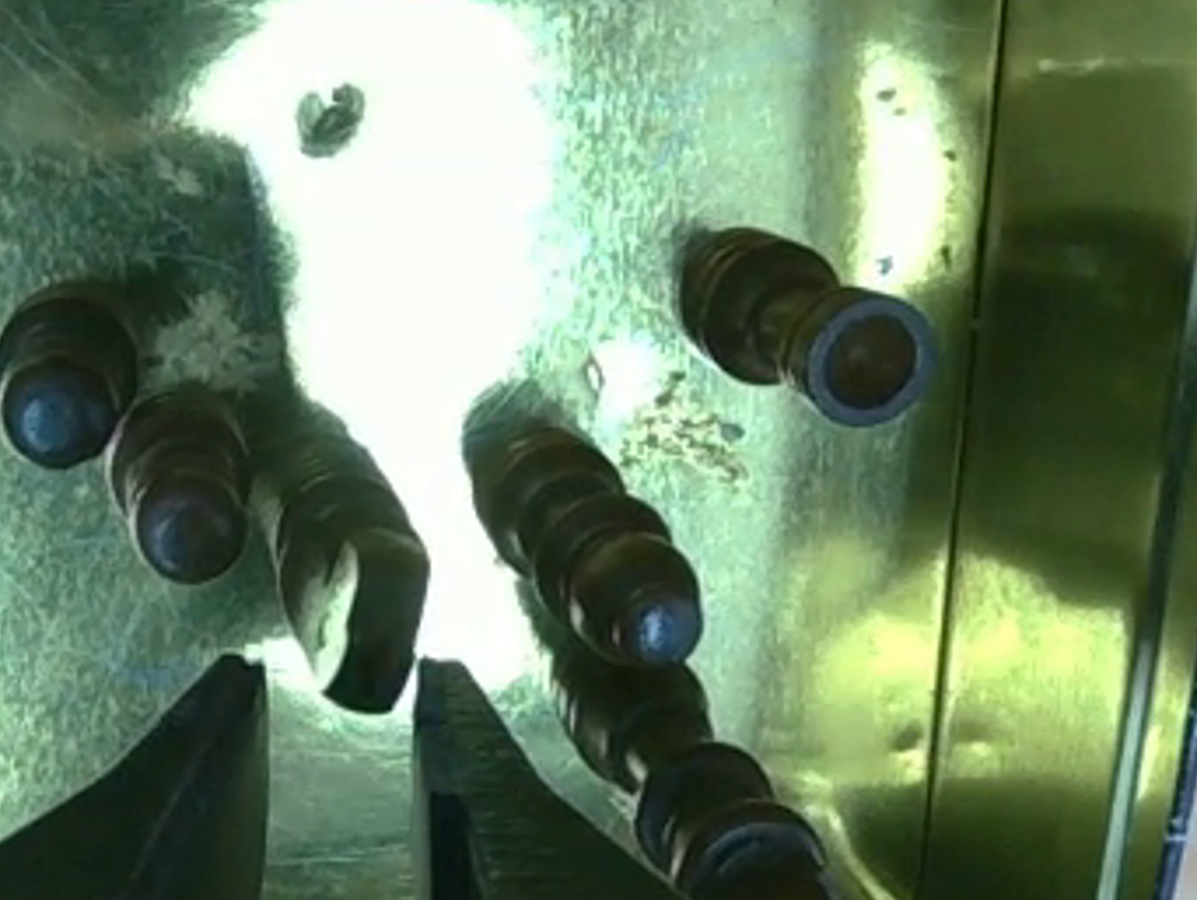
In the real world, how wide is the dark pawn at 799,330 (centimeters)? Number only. 1.3
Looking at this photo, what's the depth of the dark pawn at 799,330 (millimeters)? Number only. 155
